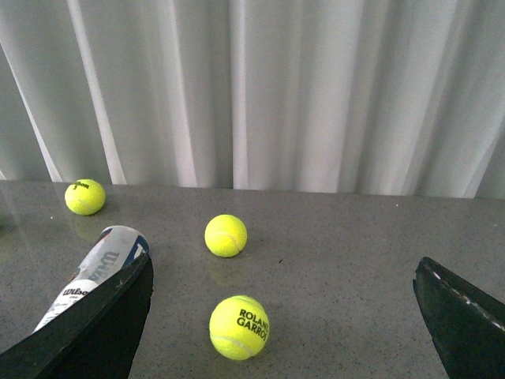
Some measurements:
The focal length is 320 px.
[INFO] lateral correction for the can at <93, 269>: left
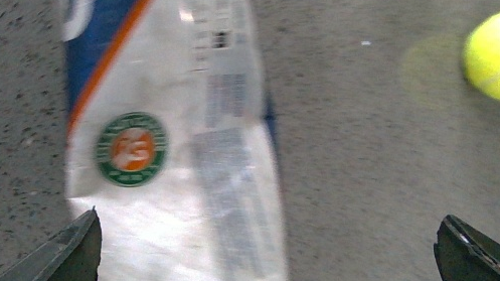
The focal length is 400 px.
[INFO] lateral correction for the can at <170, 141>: left
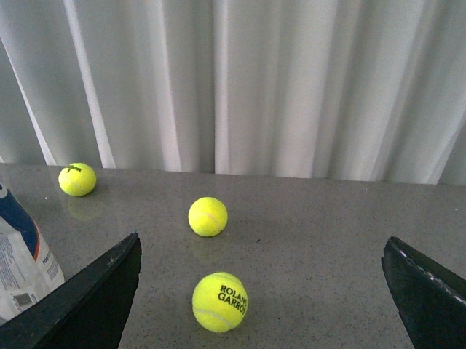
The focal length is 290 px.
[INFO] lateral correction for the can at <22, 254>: left
